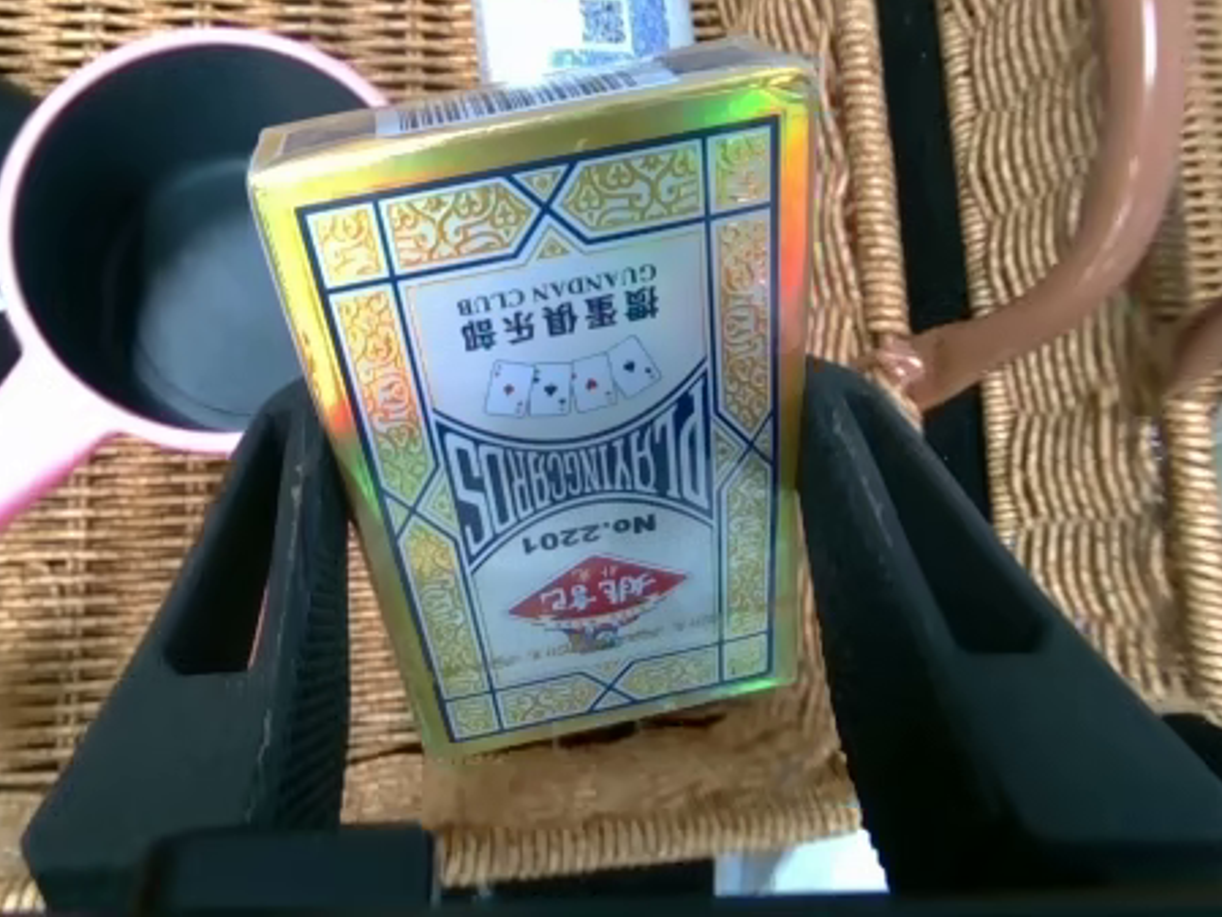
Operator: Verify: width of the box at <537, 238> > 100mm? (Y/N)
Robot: N.
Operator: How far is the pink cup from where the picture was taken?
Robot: 210mm.
